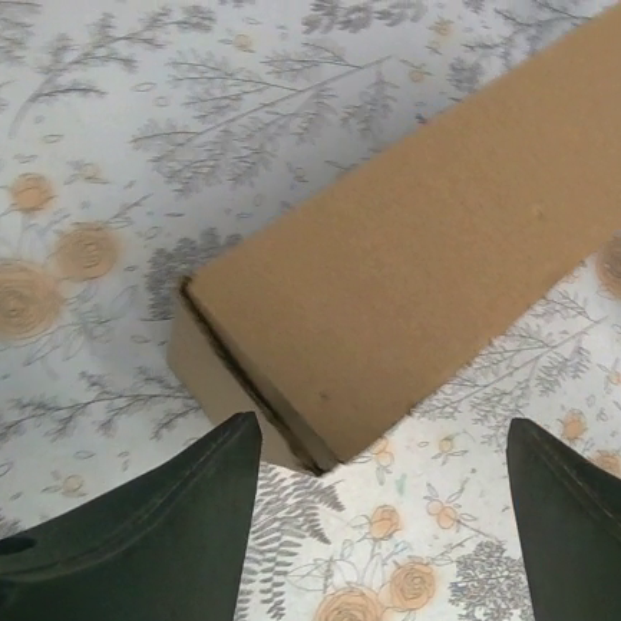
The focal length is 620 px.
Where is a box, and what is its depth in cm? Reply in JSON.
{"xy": [340, 314], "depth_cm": 16.0}
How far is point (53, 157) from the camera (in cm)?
31.2
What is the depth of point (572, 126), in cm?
19.5
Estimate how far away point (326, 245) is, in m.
0.163
